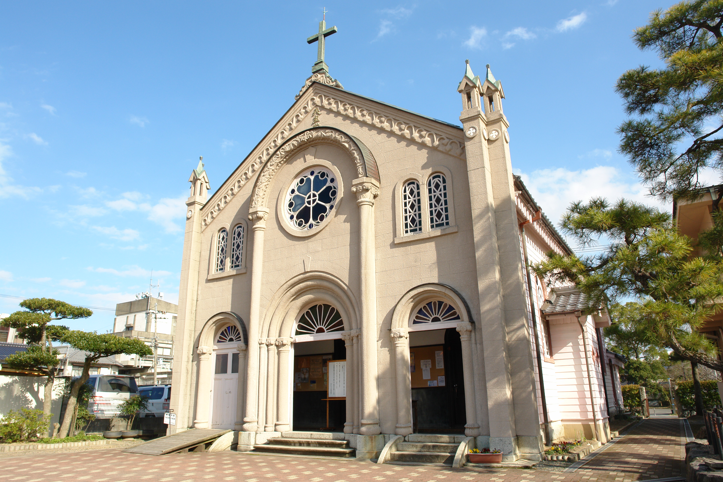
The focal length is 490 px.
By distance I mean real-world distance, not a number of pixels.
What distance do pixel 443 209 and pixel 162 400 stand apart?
18029 mm

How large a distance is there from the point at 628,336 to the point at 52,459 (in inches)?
636

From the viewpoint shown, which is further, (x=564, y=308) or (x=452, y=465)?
(x=564, y=308)

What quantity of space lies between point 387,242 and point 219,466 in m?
7.22

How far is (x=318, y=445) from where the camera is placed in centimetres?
1319

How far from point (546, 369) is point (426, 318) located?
4.00 metres

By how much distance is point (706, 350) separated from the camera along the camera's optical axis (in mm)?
8016

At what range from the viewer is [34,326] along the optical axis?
17.3m

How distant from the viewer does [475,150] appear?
42.4 ft

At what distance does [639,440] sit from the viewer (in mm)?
15469

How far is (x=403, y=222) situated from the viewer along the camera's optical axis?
14.0 metres

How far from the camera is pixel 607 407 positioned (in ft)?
59.8

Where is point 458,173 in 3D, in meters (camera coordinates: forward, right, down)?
(13.41, 2.67, -1.85)

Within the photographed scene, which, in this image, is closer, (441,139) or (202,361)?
(441,139)

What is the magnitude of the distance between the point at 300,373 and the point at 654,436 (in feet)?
41.2

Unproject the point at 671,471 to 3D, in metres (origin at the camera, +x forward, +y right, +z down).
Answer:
(9.32, 5.93, 4.42)

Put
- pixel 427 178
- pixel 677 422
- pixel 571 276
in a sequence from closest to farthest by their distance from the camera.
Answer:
pixel 571 276 → pixel 427 178 → pixel 677 422

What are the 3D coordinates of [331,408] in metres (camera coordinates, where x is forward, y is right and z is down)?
(17.78, -1.09, 6.11)

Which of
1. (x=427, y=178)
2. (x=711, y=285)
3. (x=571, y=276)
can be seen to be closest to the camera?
(x=711, y=285)

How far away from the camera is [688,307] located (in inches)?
318

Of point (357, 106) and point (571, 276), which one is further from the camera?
point (357, 106)

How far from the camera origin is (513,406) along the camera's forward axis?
448 inches

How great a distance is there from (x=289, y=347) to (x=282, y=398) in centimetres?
152
